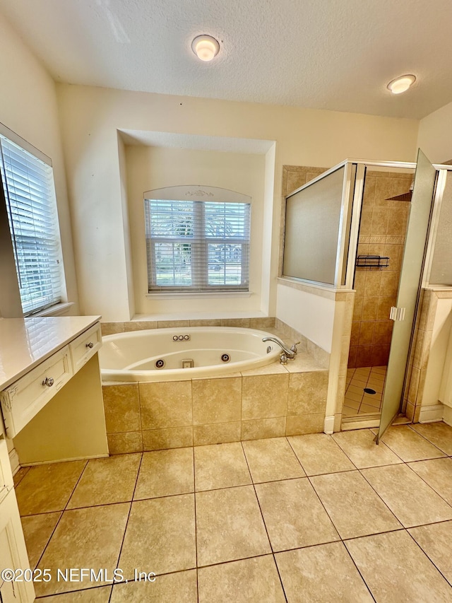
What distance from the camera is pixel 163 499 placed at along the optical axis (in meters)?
1.25

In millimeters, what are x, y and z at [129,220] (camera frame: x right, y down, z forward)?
(-980, -818, 2451)

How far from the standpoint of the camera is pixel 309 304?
190 cm

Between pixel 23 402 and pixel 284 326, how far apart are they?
2010mm

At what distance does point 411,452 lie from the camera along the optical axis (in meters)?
1.57

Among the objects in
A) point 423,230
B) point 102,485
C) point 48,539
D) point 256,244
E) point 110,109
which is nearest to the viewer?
point 48,539

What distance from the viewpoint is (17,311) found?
1497 mm

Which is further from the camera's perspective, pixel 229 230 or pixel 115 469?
pixel 229 230

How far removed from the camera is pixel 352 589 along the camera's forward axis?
0.91 m

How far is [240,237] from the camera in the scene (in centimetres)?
269

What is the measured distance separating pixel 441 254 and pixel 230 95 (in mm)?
2095

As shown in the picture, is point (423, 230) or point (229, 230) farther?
point (229, 230)

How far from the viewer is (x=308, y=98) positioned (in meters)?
2.09

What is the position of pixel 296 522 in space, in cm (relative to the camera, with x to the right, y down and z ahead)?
(34, 105, 114)

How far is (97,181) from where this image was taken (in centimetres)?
213

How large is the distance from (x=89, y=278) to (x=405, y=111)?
3.36 meters

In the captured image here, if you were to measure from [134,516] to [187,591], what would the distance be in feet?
1.32

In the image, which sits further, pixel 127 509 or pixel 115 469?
pixel 115 469

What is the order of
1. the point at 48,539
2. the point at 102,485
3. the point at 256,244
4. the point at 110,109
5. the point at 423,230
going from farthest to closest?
the point at 256,244 → the point at 110,109 → the point at 423,230 → the point at 102,485 → the point at 48,539

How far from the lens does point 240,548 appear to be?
104 centimetres

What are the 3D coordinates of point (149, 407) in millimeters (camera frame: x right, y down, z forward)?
(-480, 663, 1510)

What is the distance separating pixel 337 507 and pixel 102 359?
6.09 feet

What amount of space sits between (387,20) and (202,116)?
53.4 inches
